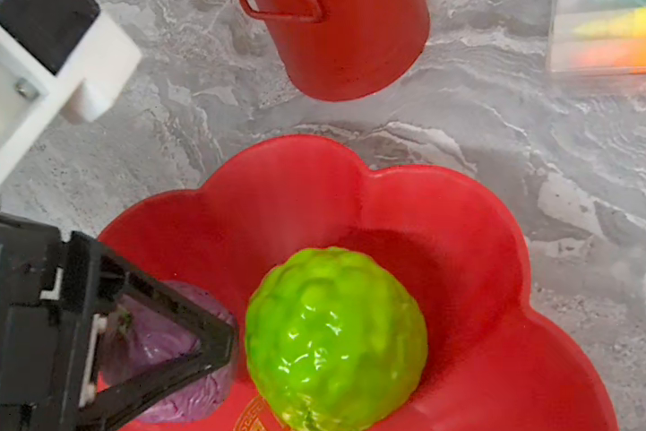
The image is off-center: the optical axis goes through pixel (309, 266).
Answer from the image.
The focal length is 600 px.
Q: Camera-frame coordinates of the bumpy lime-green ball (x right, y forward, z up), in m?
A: (0.023, 0.216, -0.024)
